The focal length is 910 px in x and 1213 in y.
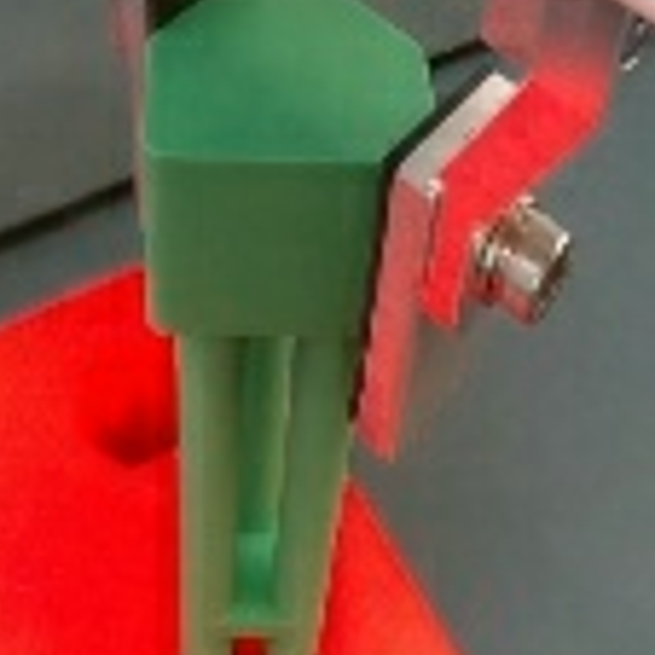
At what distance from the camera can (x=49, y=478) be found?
0.238 metres

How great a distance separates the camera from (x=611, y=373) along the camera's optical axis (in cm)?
35.3

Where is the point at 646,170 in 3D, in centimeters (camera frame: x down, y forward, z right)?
(-5.0, 42.5, 13.9)

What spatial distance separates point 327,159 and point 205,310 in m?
0.026

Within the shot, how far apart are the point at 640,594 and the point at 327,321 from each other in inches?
7.86

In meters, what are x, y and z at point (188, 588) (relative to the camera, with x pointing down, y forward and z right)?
(0.041, 0.185, -0.029)

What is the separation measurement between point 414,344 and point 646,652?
0.641 ft

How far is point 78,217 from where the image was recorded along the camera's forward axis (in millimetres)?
367

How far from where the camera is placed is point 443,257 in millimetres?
120

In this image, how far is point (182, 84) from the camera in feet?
0.439

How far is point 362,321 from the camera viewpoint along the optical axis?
0.141 meters

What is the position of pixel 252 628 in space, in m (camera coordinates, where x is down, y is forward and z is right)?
(0.049, 0.191, -0.016)

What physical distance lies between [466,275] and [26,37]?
28.2 centimetres

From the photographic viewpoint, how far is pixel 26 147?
13.97 inches

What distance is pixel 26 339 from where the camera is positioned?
26.4 cm

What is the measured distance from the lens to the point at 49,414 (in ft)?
0.819

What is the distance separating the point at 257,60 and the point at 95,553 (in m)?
0.125
